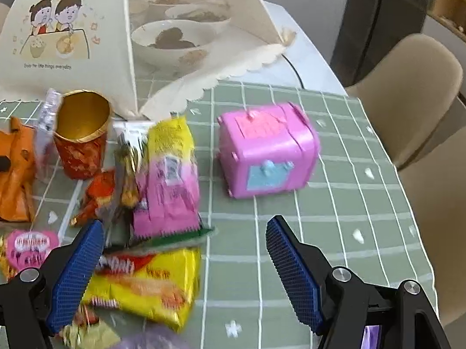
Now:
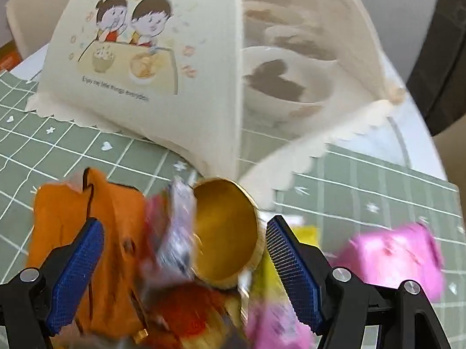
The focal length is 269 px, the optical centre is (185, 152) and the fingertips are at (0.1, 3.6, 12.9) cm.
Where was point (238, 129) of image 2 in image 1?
[132, 72]
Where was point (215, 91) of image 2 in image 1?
[114, 49]
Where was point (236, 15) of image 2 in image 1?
out of view
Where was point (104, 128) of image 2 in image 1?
[43, 99]
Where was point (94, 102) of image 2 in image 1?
[34, 81]
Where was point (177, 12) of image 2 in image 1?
[85, 2]
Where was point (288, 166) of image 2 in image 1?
[182, 96]
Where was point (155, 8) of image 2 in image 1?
[70, 3]
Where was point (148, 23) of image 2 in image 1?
[66, 14]
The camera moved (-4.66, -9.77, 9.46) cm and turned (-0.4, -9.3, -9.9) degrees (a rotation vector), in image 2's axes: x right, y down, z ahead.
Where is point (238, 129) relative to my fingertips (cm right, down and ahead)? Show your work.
Same point in image 1: (132, 72)
Lens distortion: too large to triangulate
Depth ≈ 26.4 cm
Right of the camera = (x - centre x) · depth / focal length = (238 - 185) · 26.4 / 269 = 5.2 cm
Down from the camera = (y - centre y) · depth / focal length = (129 - 152) · 26.4 / 269 = -2.3 cm
From the fingertips = (right, down, depth) - fingertips = (5.2, -2.3, 26.4) - (0.1, 3.6, 12.9) = (5.1, -5.9, 13.5) cm
Would the fingertips close on that exact spot? no
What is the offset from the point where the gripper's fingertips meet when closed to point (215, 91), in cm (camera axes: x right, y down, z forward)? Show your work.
Same point in image 1: (114, 49)
Lens distortion: too large to triangulate
Depth ≈ 26.5 cm
Right of the camera ≈ 3.1 cm
Down from the camera ≈ -6.2 cm
From the fingertips = (right, down, depth) - fingertips = (3.1, -6.2, 26.5) - (0.1, 3.6, 12.9) = (3.0, -9.8, 13.6) cm
Would the fingertips close on that exact spot? no
